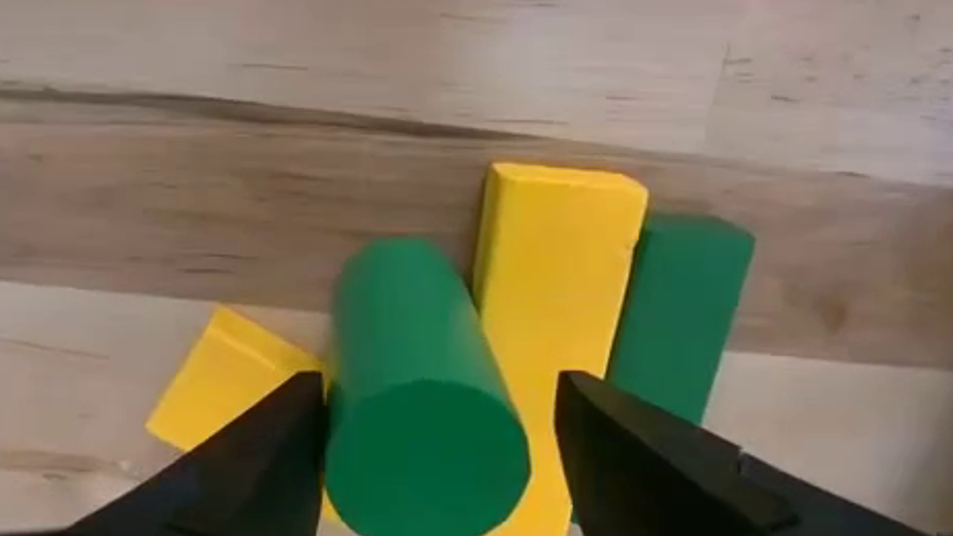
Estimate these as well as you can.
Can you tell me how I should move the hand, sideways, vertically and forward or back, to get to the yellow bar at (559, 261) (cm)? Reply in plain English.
Approximately 2.2 centimeters to the right, 1.4 centimeters up and 2.8 centimeters forward.
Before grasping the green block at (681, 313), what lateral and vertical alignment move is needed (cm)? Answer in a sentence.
Go 4.9 centimeters to the right and 0.2 centimeters up.
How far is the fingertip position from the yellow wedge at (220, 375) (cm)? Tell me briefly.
5.5 centimeters away.
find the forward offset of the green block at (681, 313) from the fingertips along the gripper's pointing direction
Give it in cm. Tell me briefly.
Estimated 3.0 centimeters.
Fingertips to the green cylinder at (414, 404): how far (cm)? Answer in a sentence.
It measures 2.1 centimeters.
